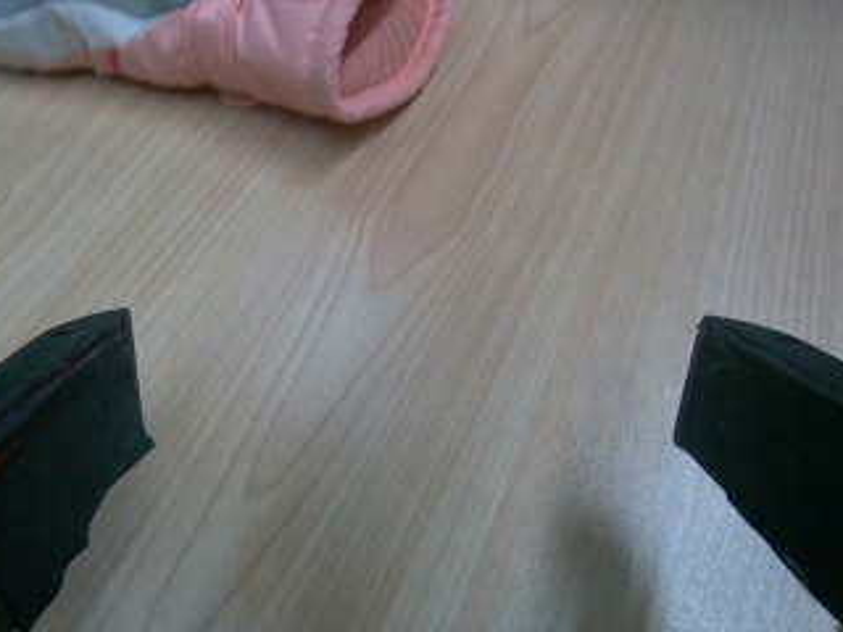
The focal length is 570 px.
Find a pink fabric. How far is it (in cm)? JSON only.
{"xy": [325, 59], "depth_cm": 15.9}
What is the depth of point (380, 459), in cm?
12.2
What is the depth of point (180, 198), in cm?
17.7
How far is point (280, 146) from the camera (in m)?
0.188
